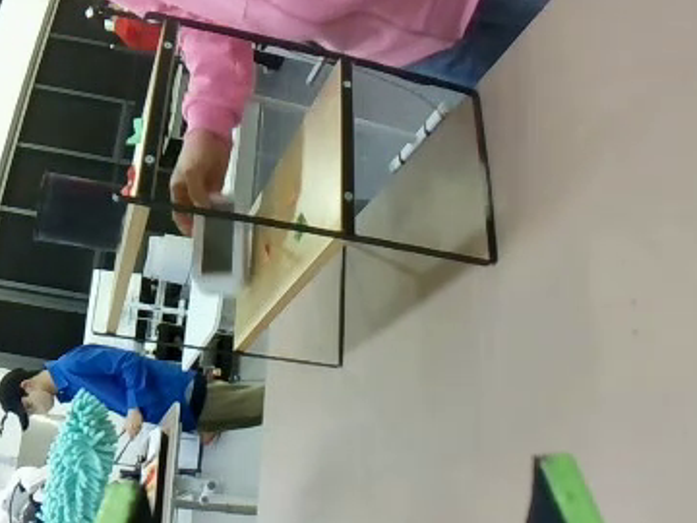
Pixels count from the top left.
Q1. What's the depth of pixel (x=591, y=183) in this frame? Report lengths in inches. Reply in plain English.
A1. In this image, the depth of pixel (x=591, y=183) is roughly 21.2 in.

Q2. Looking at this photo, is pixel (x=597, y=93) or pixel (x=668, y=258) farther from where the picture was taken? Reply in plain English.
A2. Between pixel (x=597, y=93) and pixel (x=668, y=258), the greater distance from the camera belongs to pixel (x=597, y=93).

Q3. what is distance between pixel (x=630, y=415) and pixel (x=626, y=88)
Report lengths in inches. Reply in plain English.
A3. The distance separating pixel (x=630, y=415) and pixel (x=626, y=88) is roughly 9.6 in.

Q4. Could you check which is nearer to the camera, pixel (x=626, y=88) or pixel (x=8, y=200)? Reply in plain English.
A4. Between pixel (x=626, y=88) and pixel (x=8, y=200), the one closer to the camera is pixel (x=626, y=88).

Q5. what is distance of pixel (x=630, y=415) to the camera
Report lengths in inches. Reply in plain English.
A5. Along the camera's viewing axis, pixel (x=630, y=415) is 17.6 in out.

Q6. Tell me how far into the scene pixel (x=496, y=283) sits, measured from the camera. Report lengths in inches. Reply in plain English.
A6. Looking through the camera, pixel (x=496, y=283) is about 25.7 in away.

